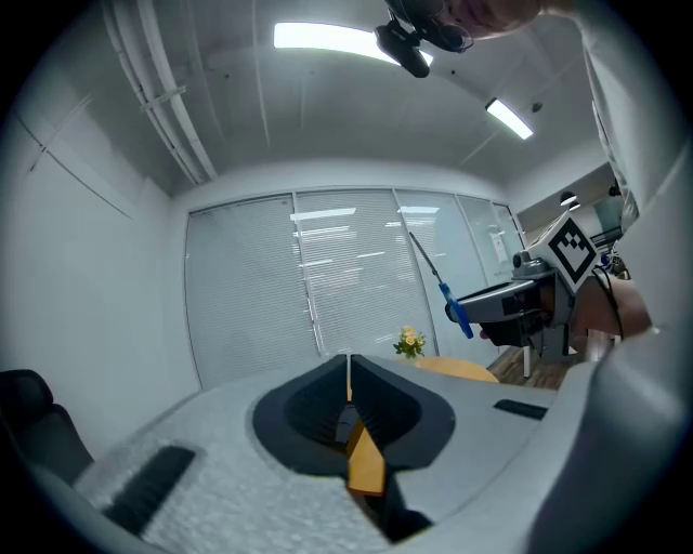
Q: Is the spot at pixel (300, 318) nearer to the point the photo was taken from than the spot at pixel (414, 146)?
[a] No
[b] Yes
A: b
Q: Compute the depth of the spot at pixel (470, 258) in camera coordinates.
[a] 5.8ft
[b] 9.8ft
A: a
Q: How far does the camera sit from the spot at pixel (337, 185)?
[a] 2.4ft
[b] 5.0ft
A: b
